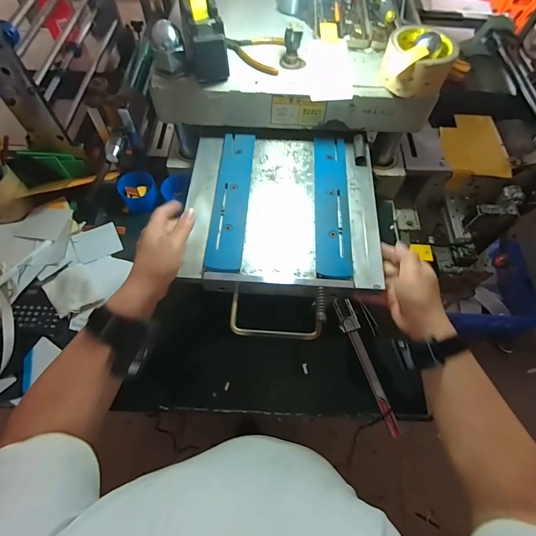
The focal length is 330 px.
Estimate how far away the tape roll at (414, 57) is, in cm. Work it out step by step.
Edge pixels: (381, 59), (456, 59)
True span: about 10.8 cm
Span in pixels = 456 - 381 = 75 px
Distance = focal length * true span / span in pixels = 330 * 10.8 / 75 = 47.5 cm
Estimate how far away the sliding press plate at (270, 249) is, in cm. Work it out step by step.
Edge pixels: (283, 139), (285, 337)
True span: about 29.3 cm
Span in pixels = sqrt((285 - 283)^2 + (337 - 139)^2) = 198 px
Distance = focal length * true span / span in pixels = 330 * 29.3 / 198 = 48.8 cm
